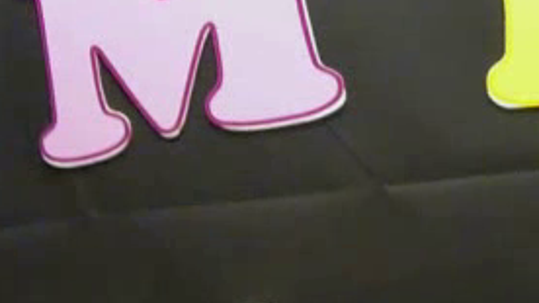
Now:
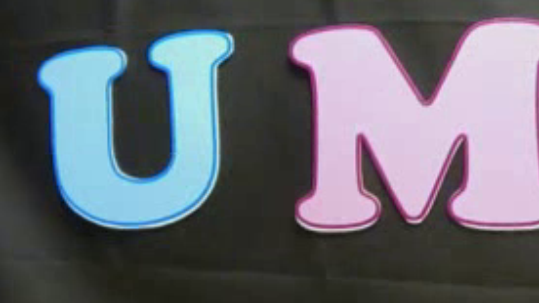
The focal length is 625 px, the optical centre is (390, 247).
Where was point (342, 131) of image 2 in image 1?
[74, 48]
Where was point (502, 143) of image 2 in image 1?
[258, 25]
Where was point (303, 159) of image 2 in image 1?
[39, 88]
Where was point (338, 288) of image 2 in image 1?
[108, 228]
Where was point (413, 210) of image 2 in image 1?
[166, 121]
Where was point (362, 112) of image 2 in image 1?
[92, 21]
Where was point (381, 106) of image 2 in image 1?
[113, 10]
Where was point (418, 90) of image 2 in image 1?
out of view
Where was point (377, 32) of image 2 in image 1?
out of view
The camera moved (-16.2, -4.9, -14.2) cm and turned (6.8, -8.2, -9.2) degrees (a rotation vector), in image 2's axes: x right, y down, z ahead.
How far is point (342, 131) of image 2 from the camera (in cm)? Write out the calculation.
In image 1: (74, 48)
Lens distortion: too large to triangulate
Depth ≈ 82.8 cm
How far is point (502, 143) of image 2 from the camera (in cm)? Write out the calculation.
In image 1: (258, 25)
Lens distortion: too large to triangulate
Depth ≈ 81.2 cm
